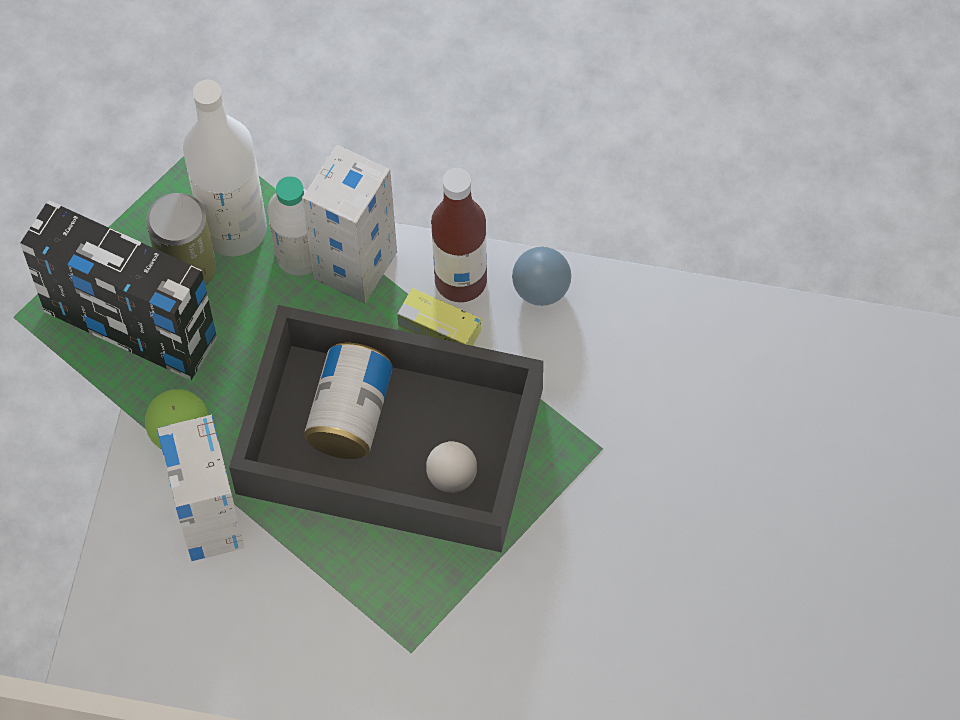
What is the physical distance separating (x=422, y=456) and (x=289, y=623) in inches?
9.40

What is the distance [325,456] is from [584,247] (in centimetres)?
111.3

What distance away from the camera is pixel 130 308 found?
9.720 ft

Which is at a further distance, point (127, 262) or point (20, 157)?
point (20, 157)

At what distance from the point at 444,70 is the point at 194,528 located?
1452mm

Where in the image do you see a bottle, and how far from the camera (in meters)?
[224,174], 2.964 meters

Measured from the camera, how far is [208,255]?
3070 mm

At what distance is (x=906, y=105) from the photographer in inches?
163.31

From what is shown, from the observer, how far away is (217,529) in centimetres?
291.4

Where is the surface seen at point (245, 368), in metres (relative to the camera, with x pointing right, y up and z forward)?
(-0.263, -0.010, 3.072)

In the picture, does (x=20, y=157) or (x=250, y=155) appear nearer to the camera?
(x=250, y=155)

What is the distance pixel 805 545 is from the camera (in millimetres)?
2975

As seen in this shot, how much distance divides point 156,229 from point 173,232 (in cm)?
1.9

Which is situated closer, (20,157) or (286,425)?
(286,425)

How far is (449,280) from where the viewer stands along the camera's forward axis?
3061mm

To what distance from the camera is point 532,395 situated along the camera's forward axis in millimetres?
2971

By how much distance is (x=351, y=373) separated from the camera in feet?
9.79

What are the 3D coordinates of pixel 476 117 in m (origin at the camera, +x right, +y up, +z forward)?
(-0.005, 0.367, 4.148)
